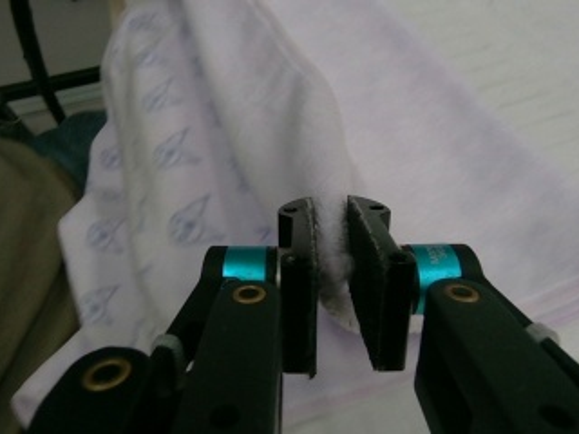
Please tell me the depth of pixel (567, 239) as seen from the camera. (Unit: centimetres)
17.7
How far off is pixel (29, 292) from whoever took this picture? (Unit: centimetres)
23.6
Of pixel (404, 84) and pixel (556, 382), which sits deeper in the scene?
pixel (404, 84)
the depth at pixel (413, 87)? (Unit: centimetres)
24.7
